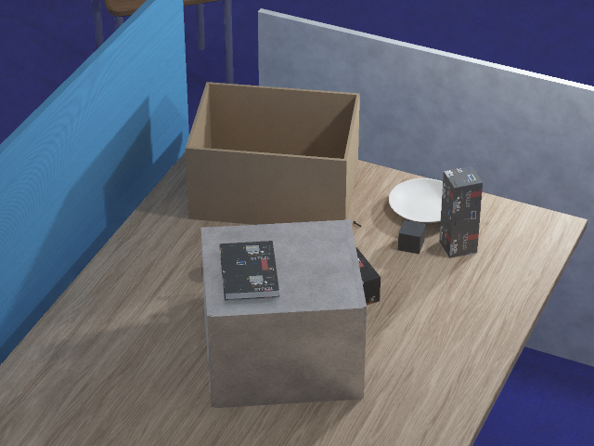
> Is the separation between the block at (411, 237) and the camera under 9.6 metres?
yep
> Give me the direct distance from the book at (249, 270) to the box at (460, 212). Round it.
Somewhere around 0.7 metres.
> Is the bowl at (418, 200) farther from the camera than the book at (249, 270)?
yep
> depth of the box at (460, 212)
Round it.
Roughly 4.3 metres from the viewpoint.
